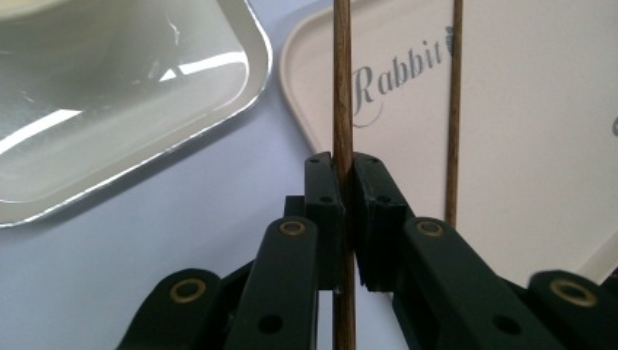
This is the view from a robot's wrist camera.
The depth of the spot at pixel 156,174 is 15.5 centimetres.
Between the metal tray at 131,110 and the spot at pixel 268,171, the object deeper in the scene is the spot at pixel 268,171.
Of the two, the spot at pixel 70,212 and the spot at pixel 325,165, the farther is the spot at pixel 70,212.
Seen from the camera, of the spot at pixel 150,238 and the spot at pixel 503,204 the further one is the spot at pixel 503,204.
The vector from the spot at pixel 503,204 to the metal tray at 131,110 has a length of 24.4 centimetres.
